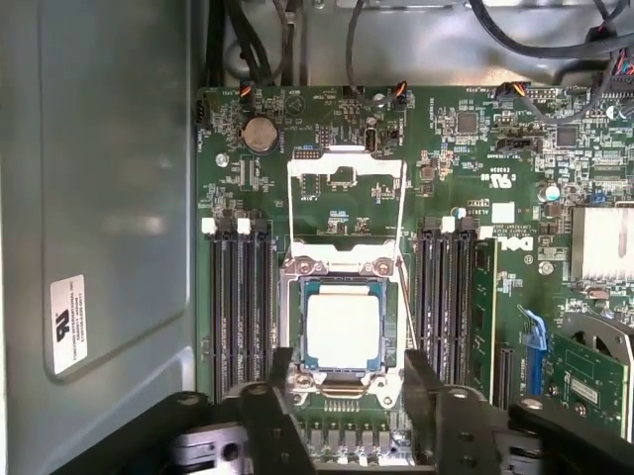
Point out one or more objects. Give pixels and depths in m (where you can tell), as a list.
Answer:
- green motherboard (446, 168): 0.230 m
- cpu cover (342, 251): 0.230 m
- slim wire lever (405, 296)

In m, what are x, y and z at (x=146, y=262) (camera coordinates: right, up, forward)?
(-0.080, -0.010, 0.182)

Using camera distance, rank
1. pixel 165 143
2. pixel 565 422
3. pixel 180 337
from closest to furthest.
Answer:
pixel 565 422
pixel 165 143
pixel 180 337

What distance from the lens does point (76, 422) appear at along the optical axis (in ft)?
0.440

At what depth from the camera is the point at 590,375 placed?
182mm

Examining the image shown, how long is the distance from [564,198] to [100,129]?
0.790 feet

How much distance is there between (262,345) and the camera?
238mm

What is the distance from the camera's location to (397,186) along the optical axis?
0.760 ft

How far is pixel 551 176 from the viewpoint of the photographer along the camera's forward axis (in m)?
0.228

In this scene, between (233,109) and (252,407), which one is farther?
(233,109)

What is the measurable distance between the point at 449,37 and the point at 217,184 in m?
0.170

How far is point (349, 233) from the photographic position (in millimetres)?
234

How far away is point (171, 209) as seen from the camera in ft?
0.690

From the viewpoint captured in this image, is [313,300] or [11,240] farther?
[313,300]

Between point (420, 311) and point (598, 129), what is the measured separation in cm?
14.9

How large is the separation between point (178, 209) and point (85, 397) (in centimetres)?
11.0

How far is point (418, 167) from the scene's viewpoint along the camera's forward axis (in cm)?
23.1

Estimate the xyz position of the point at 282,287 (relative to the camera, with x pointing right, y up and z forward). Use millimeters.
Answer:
(-21, -27, 235)
